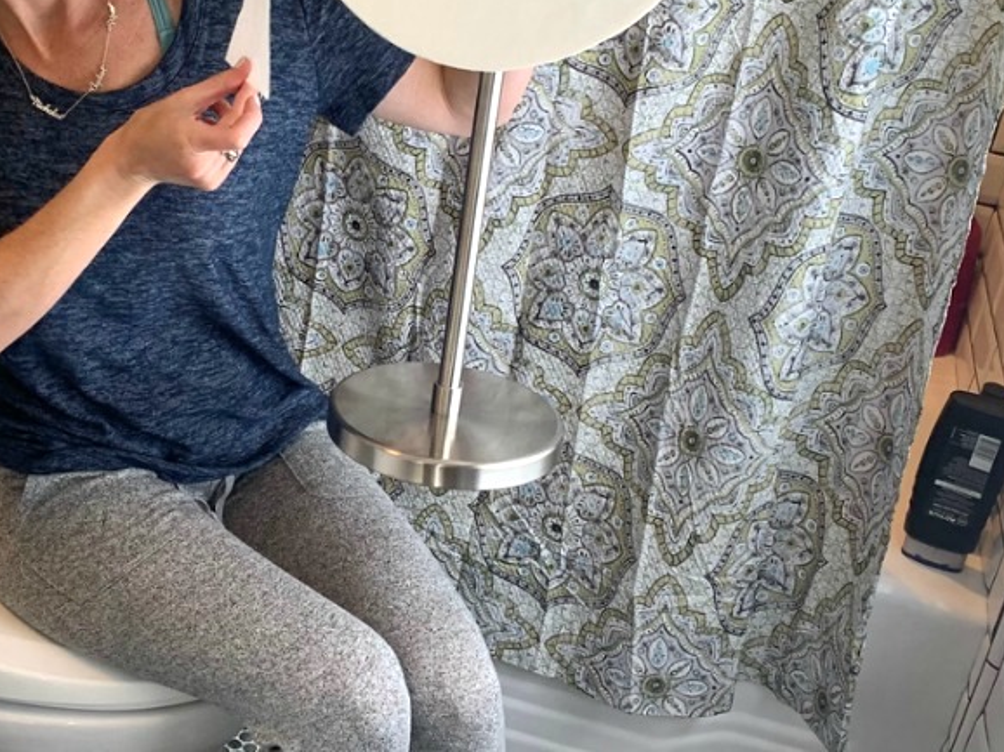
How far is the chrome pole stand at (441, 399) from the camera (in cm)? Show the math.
Endpoints: (480, 77), (551, 468)
Actual size ≈ 24.0 cm
Apparent size = sqrt((551 - 480)^2 + (468 - 77)^2) = 397 px
Focal length ≈ 1540 px
Distance from the camera = focal length * actual size / apparent size = 1540 * 24.0 / 397 = 93.1 cm
